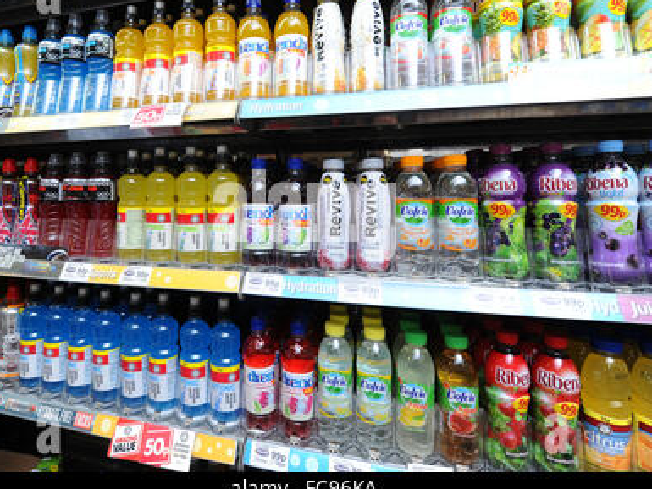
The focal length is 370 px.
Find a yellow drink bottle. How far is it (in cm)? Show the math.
Position in the image: (607, 408)
Edge pixels: (603, 339), (608, 471)
Apparent size = √((608 - 603)² + (471 - 339)²) = 132 px
Physical size ≈ 20.5 cm
Distance from the camera = focal length × physical size / apparent size = 370 × 20.5 / 132 = 57.5 cm
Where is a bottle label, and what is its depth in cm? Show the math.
Position in the image: (607, 442)
Edge pixels: (585, 408), (625, 471)
Apparent size = √((625 - 585)² + (471 - 408)²) = 75 px
Physical size ≈ 11.2 cm
Distance from the camera = focal length × physical size / apparent size = 370 × 11.2 / 75 = 55.3 cm
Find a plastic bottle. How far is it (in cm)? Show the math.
Position in the image: (613, 217)
Edge pixels: (608, 141), (617, 283)
Apparent size = √((617 - 608)² + (283 - 141)²) = 142 px
Physical size ≈ 21.9 cm
Distance from the camera = focal length × physical size / apparent size = 370 × 21.9 / 142 = 57.1 cm
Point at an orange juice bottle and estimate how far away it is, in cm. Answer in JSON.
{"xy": [219, 51], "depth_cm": 70.5}
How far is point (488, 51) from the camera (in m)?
0.61
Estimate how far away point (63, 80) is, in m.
0.82
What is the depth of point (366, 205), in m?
0.65
